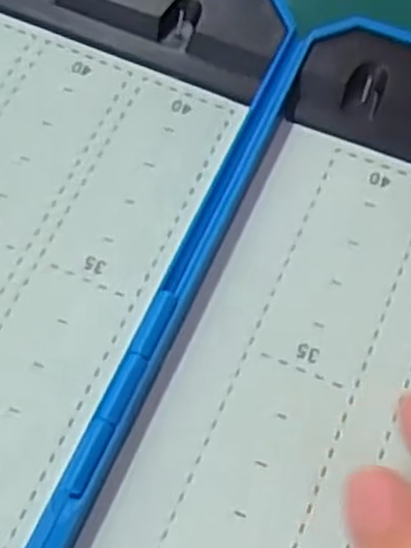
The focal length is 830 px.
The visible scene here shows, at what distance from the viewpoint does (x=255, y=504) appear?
0.152 m

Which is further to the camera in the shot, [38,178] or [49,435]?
[38,178]

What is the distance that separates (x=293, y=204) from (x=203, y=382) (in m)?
0.045

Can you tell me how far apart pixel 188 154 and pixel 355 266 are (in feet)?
0.145

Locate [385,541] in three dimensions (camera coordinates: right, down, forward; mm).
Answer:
(27, 41, 126)

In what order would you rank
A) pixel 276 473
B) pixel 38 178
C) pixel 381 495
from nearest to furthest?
pixel 381 495, pixel 276 473, pixel 38 178

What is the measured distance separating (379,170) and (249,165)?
0.029m

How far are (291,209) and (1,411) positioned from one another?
73mm

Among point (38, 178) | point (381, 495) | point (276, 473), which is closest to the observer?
point (381, 495)

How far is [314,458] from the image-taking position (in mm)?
156

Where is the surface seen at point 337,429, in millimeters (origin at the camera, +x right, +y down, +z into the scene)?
(25, 30, 158)

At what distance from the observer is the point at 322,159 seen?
0.184 meters

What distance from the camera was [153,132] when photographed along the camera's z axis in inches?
7.33

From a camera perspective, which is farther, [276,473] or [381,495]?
[276,473]

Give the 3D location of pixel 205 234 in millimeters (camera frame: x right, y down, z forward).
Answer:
(0, -8, 170)

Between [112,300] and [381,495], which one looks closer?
[381,495]

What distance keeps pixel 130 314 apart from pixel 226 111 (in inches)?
2.10

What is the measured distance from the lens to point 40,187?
180mm

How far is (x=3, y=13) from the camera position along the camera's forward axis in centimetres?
19.8

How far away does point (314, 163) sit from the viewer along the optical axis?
184 mm

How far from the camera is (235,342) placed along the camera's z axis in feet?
0.544

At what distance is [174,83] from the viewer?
0.191 m

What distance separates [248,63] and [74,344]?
0.248 feet
